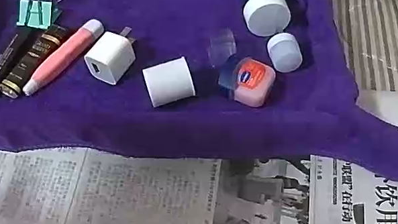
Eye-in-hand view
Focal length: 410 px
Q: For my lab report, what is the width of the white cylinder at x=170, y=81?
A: About 3.2 cm
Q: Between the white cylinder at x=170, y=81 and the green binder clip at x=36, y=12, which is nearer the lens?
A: The white cylinder
